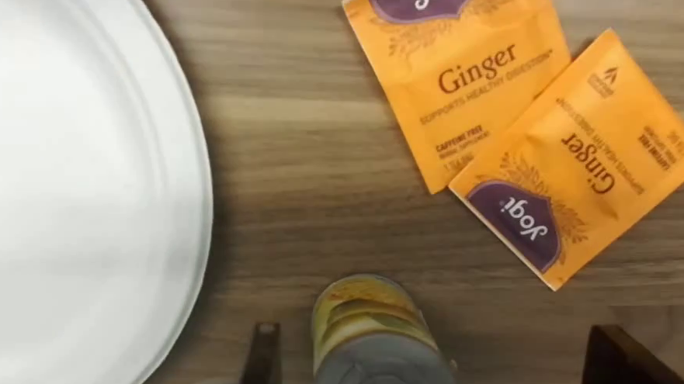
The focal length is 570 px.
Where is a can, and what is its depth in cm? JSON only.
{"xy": [385, 381], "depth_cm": 16.1}
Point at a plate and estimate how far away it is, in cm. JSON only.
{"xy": [19, 174], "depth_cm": 21.4}
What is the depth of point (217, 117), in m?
0.212
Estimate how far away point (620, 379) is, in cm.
14.1
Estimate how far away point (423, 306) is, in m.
0.237
